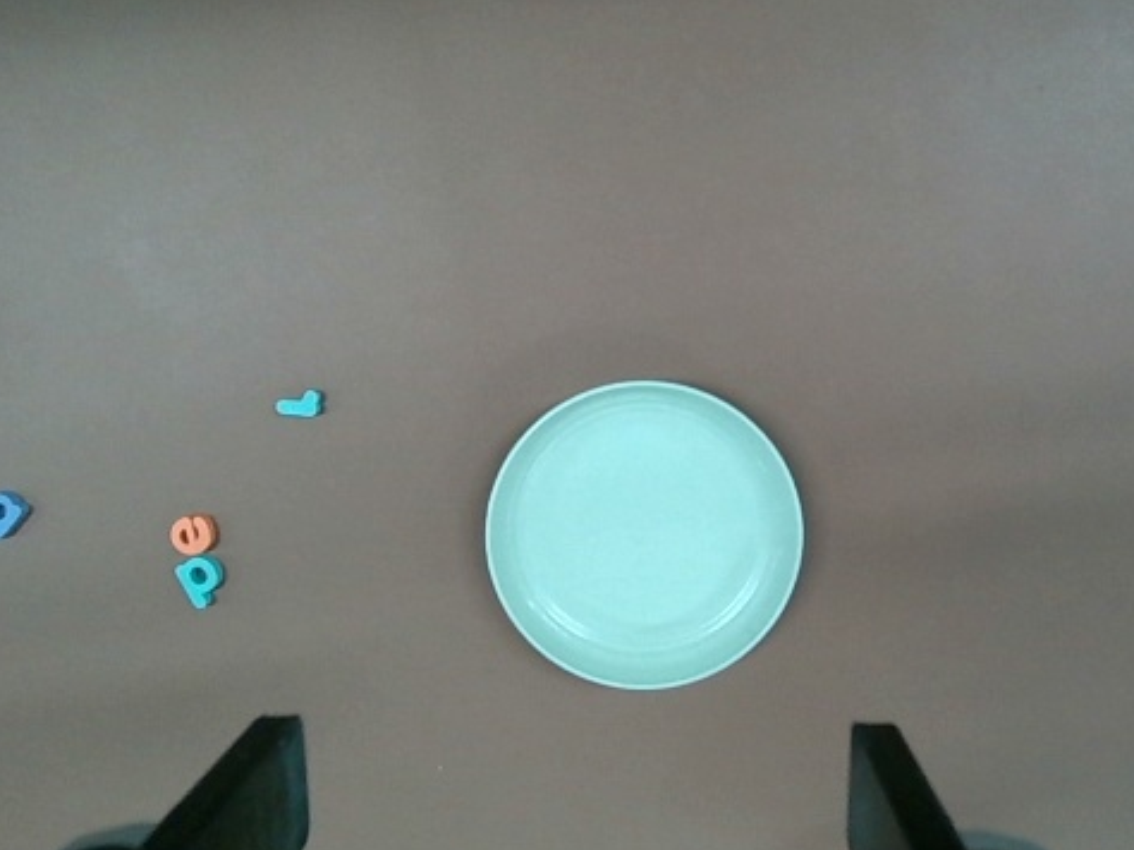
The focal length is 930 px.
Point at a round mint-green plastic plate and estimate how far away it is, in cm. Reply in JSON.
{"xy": [644, 511], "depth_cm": 59.7}
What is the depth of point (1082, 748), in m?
0.62
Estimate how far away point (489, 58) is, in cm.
56.6
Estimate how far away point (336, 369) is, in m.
0.59
